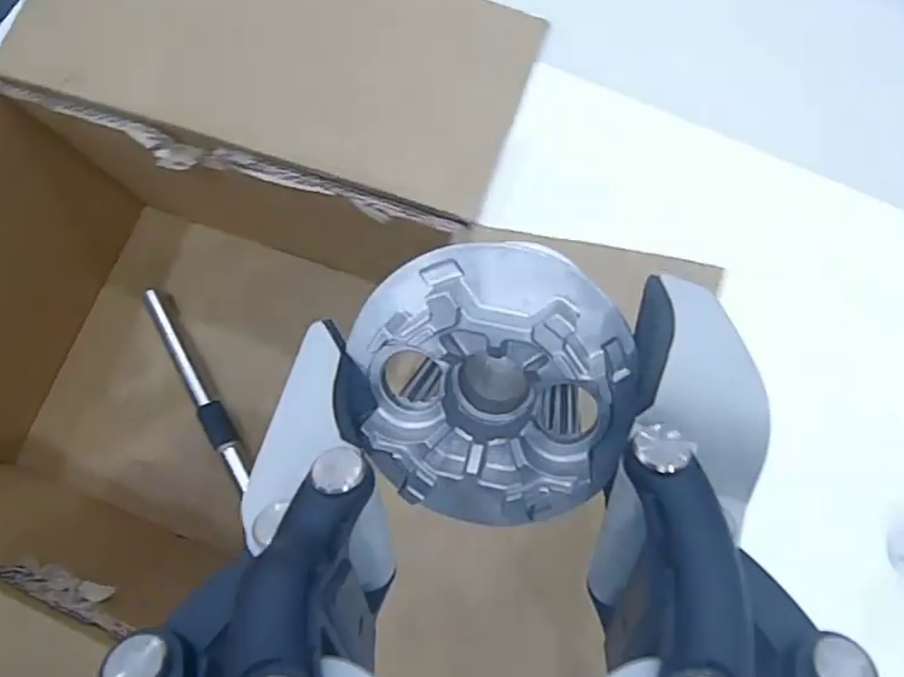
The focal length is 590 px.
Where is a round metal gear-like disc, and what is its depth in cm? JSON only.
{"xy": [497, 362], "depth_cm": 10.9}
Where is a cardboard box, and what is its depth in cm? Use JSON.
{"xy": [234, 123], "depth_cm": 30.0}
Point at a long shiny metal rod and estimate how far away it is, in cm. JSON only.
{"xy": [219, 429], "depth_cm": 40.1}
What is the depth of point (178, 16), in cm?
31.5
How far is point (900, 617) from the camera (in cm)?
37.8
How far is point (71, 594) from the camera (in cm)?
25.9
